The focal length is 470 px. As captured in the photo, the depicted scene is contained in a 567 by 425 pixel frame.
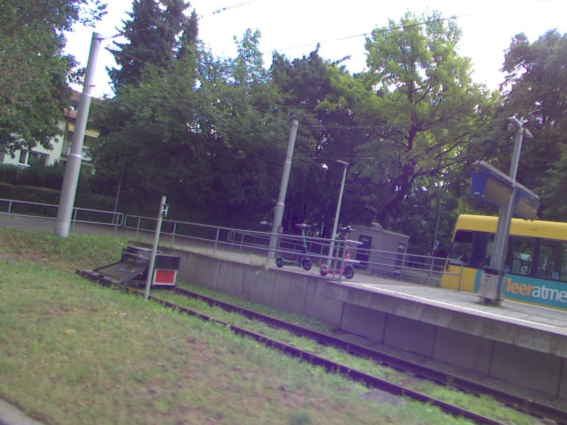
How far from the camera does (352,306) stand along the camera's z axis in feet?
34.6

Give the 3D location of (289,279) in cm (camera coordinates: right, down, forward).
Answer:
(17, 165, 1218)

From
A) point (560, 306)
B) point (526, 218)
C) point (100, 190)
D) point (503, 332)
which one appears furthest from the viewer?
point (100, 190)

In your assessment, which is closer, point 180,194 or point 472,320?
point 472,320

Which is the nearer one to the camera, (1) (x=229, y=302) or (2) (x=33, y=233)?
(1) (x=229, y=302)

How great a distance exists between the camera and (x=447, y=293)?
41.0 ft

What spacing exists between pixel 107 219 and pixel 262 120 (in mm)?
9526

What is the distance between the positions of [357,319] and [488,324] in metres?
3.40

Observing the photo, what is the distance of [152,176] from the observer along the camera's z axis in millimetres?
24791

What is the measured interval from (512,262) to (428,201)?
37.6 meters

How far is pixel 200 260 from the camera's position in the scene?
15.0m

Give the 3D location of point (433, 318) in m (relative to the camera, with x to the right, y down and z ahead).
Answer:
(2.75, 1.89, 8.36)

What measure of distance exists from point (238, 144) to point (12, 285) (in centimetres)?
2246

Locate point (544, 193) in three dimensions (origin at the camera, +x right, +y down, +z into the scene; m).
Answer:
(11.03, -0.82, 18.73)

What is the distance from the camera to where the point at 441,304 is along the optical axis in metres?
8.89

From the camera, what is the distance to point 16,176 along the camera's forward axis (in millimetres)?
28944

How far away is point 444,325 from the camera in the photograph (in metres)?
8.18

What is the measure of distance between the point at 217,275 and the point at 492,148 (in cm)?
1523

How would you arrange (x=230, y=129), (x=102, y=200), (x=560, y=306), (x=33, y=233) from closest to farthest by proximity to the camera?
(x=560, y=306) → (x=33, y=233) → (x=230, y=129) → (x=102, y=200)

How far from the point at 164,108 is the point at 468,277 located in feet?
52.9

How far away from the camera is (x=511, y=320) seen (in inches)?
295

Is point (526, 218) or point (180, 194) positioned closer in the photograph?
point (526, 218)

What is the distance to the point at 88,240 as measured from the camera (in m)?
17.2
